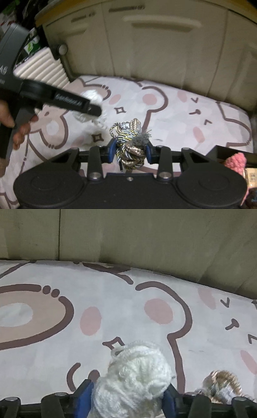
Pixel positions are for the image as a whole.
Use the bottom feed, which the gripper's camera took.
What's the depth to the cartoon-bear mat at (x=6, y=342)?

approximately 25.4 cm

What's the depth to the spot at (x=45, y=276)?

approximately 33.1 cm

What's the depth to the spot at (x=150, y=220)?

approximately 31.0 cm

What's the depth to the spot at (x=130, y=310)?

approximately 32.8 cm

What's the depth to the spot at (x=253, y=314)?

approximately 39.7 cm

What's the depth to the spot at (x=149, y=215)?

approximately 30.4 cm

